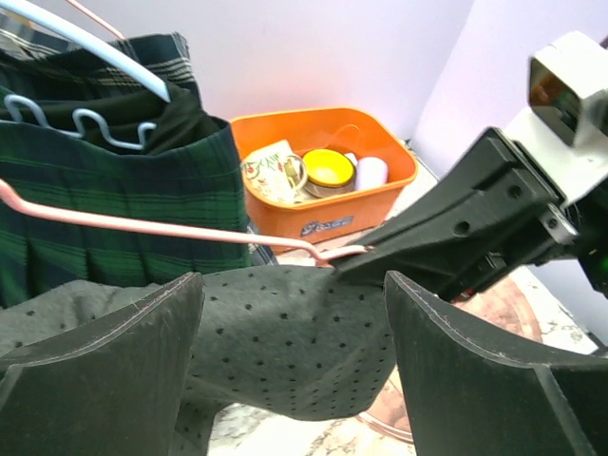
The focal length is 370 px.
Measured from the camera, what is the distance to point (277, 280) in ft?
0.828

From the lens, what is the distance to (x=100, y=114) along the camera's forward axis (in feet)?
0.915

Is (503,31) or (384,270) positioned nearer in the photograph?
(384,270)

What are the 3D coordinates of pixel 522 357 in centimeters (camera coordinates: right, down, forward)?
(3.7, 2.1, 6.3)

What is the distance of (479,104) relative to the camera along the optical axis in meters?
0.937

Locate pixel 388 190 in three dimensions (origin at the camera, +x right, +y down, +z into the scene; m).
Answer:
(0.161, -0.083, 0.735)

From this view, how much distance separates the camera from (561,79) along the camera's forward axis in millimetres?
177

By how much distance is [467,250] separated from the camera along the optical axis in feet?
0.752

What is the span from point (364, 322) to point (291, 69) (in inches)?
27.45

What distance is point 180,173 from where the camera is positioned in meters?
0.297

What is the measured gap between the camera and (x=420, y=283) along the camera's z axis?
9.96 inches

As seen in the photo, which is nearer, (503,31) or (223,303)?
(223,303)

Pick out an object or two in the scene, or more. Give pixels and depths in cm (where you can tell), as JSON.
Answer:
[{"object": "hanger wire", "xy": [171, 228]}, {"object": "skirt", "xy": [285, 332], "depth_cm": 24.4}]

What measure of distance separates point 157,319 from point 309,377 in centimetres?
18.5

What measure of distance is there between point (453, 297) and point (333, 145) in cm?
76.1

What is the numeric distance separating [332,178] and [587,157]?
2.139ft

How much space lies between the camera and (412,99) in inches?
41.50

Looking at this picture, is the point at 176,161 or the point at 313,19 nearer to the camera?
the point at 176,161
